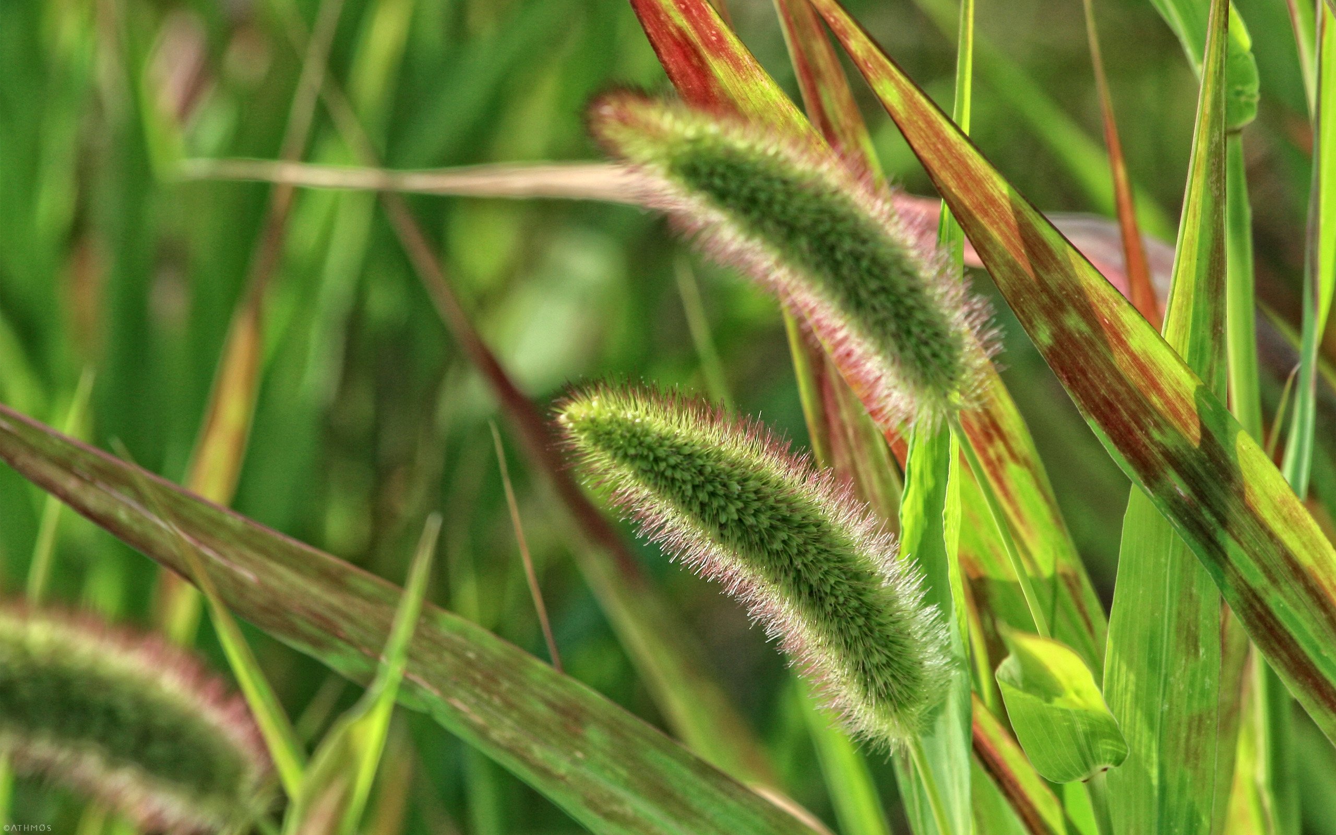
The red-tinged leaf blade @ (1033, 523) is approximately 1.4 centimeters in width.
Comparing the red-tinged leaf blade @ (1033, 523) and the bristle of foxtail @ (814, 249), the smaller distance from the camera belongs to the bristle of foxtail.
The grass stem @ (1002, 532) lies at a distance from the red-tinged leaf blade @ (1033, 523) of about 2.9 centimeters.
